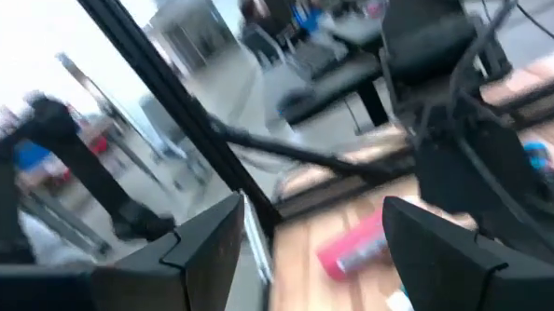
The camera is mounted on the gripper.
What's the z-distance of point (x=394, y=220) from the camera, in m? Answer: About 0.095 meters
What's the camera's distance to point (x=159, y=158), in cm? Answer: About 364.3 centimeters
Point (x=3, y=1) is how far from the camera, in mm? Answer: About 3059 millimeters
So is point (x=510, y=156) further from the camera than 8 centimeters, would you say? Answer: Yep
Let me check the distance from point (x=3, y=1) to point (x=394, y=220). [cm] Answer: About 431.6 centimeters
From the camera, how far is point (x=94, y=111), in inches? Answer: About 144.5 inches
